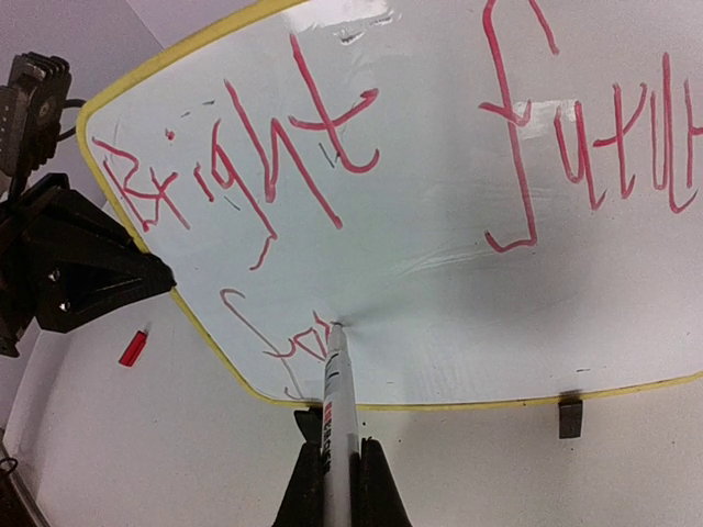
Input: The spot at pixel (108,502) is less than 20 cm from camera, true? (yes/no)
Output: No.
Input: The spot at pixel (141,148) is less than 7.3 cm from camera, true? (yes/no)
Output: No.
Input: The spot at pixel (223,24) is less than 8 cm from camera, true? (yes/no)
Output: No.
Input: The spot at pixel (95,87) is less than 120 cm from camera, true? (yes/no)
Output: Yes.
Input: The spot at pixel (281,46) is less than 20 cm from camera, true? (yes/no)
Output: Yes.
